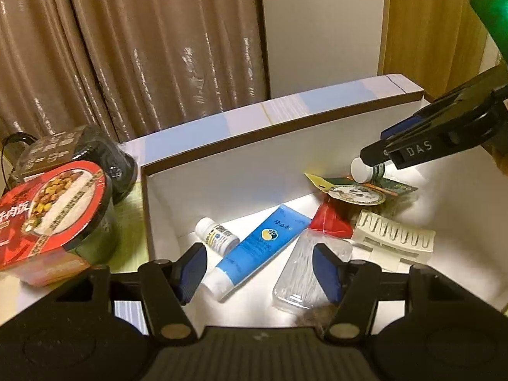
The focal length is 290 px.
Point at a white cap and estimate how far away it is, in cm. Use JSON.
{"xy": [218, 283], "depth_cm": 25.8}
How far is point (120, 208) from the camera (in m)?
0.367
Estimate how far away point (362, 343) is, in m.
0.057
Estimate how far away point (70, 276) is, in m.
0.275
